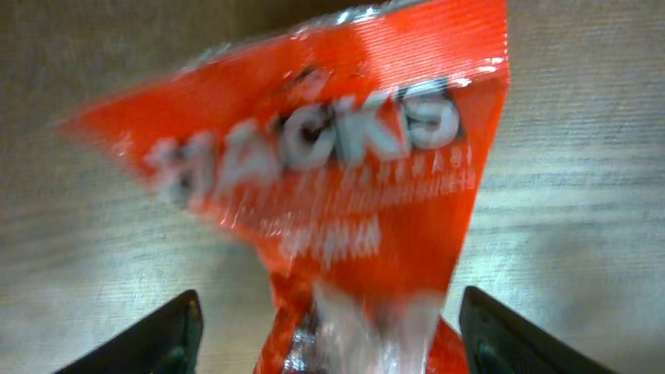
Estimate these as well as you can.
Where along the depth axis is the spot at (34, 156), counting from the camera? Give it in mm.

about 136 millimeters

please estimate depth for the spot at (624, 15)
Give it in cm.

about 11.7 centimeters

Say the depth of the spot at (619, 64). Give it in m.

about 0.123 meters

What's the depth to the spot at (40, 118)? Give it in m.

about 0.130 meters

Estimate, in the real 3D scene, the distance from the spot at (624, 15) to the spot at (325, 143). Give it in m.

about 0.116 meters

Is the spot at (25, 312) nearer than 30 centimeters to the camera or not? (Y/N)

Y

